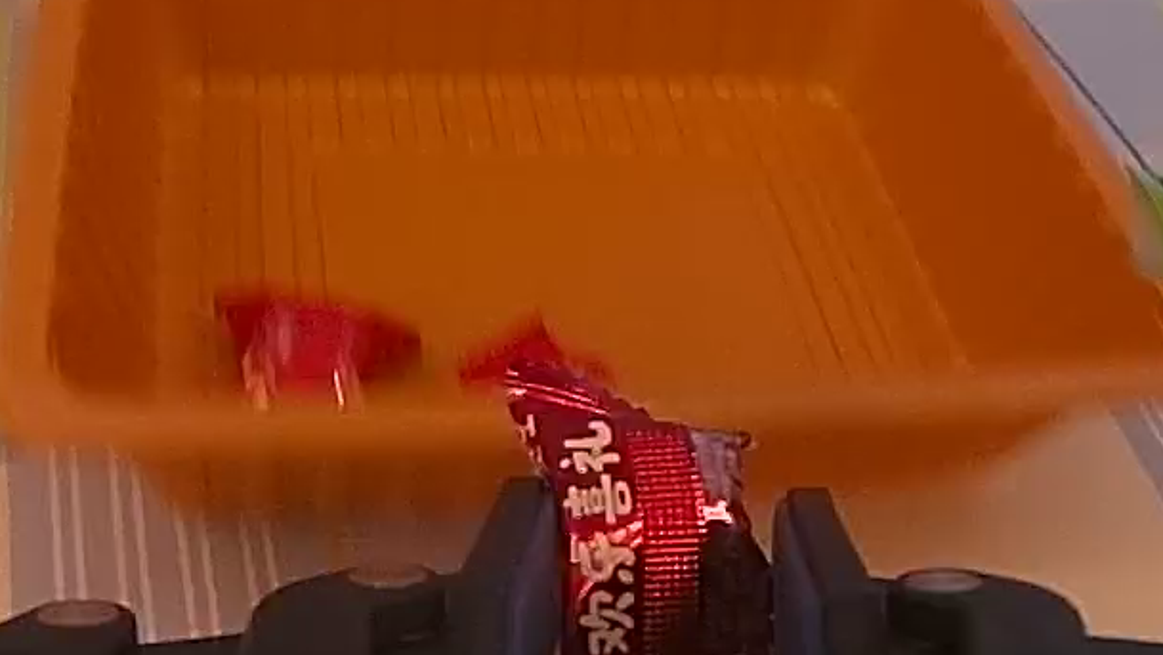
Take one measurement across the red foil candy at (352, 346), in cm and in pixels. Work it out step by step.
True size ≈ 4.3 cm
Edge pixels: (233, 346), (419, 346)
Size in the image = 419 - 233 = 186 px
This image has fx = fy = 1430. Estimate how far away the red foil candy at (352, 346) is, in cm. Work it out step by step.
Distance from the camera = focal length × true size / size in the image = 1430 × 4.3 / 186 = 33.1 cm
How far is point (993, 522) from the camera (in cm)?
35.4
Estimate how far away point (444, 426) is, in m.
0.259
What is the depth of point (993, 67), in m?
0.403
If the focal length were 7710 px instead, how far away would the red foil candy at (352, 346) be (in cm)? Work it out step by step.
Distance from the camera = focal length × true size / size in the image = 7710 × 4.3 / 186 = 178.2 cm
